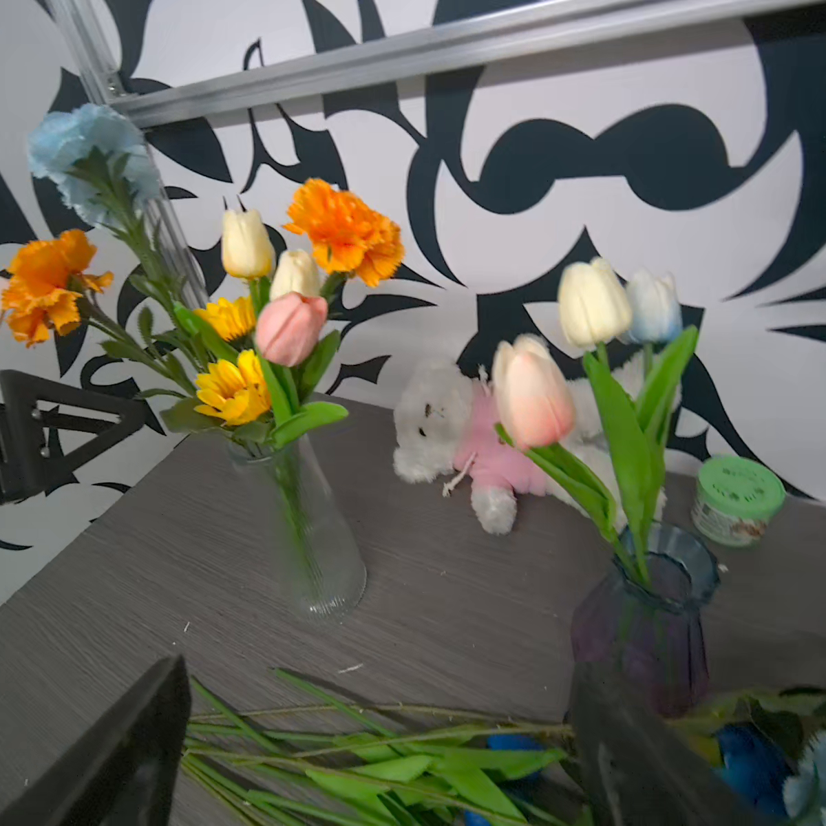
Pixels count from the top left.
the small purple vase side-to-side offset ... Right by 15.2 centimetres.
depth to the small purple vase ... 28.8 centimetres.
